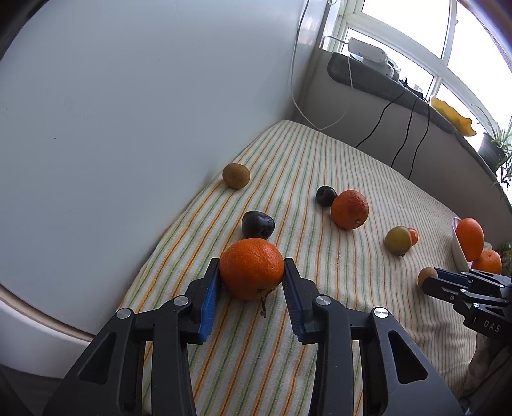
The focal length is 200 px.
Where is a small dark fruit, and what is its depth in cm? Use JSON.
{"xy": [258, 224], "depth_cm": 14.3}
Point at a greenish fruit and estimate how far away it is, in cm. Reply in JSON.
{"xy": [397, 242], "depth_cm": 16.3}
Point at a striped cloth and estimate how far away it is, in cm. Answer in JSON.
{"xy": [251, 367], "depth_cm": 8.8}
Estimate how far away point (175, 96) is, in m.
0.09
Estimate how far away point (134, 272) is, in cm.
12.3
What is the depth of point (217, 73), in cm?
11.7
